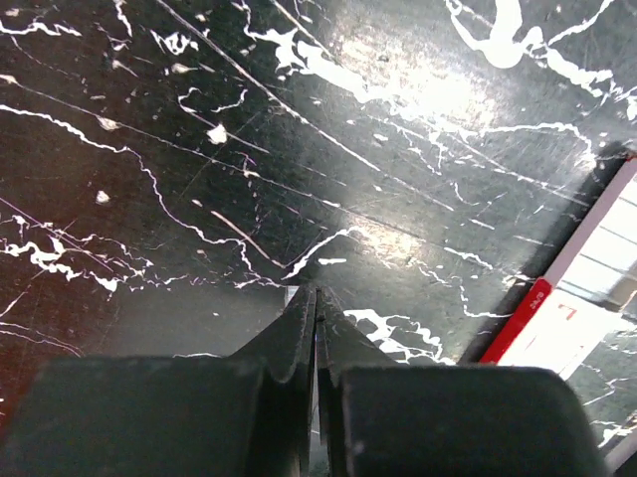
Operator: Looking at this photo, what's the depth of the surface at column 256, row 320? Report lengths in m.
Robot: About 0.168 metres
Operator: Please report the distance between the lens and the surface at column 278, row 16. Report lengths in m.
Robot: About 0.119 metres
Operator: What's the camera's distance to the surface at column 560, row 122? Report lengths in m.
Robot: About 0.141 metres
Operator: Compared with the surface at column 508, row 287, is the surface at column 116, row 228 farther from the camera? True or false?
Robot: False
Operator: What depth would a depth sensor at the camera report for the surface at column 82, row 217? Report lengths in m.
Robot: About 0.142 metres
